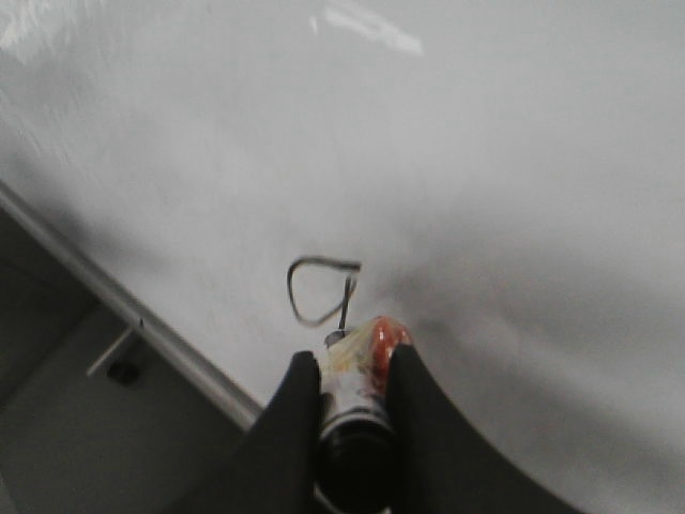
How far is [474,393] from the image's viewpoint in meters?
0.193

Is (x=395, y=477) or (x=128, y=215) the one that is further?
(x=128, y=215)

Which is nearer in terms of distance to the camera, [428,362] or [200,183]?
[428,362]

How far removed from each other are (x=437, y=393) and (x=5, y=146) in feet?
1.293

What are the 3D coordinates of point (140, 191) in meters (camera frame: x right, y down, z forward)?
(-0.118, -0.031, 0.302)

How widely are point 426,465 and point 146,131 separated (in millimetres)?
276

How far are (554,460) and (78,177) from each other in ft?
1.017

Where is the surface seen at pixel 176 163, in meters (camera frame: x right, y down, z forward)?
(-0.092, -0.044, 0.283)

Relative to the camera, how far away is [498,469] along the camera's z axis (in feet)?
0.228

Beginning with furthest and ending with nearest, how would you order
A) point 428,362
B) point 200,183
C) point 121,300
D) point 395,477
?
point 121,300 > point 200,183 > point 428,362 > point 395,477

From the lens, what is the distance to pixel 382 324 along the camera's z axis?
0.141 meters

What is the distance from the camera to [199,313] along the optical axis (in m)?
0.273

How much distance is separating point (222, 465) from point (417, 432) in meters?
0.029

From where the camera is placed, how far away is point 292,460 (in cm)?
7.2

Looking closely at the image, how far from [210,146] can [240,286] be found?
0.073 metres

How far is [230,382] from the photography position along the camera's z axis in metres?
0.264

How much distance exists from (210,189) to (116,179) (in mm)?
84

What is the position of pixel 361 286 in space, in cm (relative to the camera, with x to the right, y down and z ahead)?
(0.6, 1.7, 21.4)

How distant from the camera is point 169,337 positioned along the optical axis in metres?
0.284

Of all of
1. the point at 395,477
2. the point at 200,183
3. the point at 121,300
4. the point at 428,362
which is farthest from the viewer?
the point at 121,300

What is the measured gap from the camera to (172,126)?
28.4 centimetres

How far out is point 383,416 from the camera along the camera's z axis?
8.6cm

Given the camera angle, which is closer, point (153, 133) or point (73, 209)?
point (153, 133)
